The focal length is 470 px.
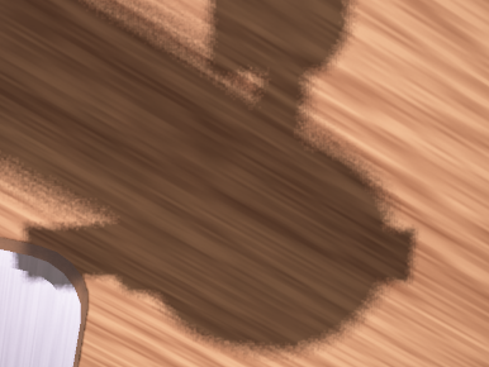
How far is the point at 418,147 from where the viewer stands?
0.184 meters

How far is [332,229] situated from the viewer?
189 millimetres

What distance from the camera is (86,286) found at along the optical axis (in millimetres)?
186

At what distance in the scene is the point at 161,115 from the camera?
174mm

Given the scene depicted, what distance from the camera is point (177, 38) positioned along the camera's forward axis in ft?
0.552

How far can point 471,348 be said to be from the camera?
0.205 metres

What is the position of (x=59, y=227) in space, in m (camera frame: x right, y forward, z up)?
(-0.074, 0.180, -0.017)

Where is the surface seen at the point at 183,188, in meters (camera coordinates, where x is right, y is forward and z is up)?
(-0.024, 0.180, -0.002)

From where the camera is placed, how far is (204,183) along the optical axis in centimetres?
18.1

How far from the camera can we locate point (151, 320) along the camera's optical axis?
0.629 ft

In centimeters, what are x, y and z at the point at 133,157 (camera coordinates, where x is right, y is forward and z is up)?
(-4.2, 17.6, 1.0)

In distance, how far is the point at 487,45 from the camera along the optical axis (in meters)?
0.178
